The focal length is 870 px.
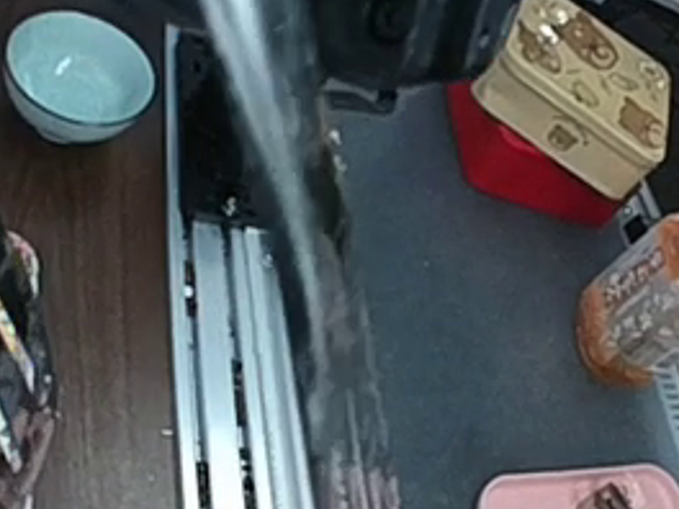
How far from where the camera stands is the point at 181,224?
61.7cm

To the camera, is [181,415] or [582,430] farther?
[582,430]

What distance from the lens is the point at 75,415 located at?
494mm

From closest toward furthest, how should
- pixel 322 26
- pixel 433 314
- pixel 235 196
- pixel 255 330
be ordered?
1. pixel 322 26
2. pixel 255 330
3. pixel 235 196
4. pixel 433 314

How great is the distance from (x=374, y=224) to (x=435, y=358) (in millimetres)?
124

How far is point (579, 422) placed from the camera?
68.8 cm

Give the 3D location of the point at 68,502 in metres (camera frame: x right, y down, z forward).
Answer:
(-0.151, 0.142, 0.462)

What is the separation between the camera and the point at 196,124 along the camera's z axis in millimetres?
678

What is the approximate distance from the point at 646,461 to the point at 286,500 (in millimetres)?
341

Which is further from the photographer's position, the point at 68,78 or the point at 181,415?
the point at 68,78

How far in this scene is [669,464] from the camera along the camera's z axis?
710 mm

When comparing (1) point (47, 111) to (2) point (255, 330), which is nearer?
(1) point (47, 111)

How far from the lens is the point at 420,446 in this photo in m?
0.601

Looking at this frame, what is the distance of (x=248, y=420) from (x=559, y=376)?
288 millimetres

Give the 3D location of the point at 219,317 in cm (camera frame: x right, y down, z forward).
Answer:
(-8.1, 4.3, 58.5)

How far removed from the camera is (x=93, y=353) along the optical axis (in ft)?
1.721

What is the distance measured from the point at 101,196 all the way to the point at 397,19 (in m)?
0.504

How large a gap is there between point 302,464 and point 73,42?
0.341 m

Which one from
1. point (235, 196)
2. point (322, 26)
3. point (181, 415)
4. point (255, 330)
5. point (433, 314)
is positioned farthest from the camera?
point (433, 314)

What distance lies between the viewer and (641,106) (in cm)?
78.8

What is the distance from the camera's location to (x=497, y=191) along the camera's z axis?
0.806 metres

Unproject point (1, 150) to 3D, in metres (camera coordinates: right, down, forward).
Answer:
(-0.238, -0.069, 0.574)

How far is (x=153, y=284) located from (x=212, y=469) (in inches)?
5.29
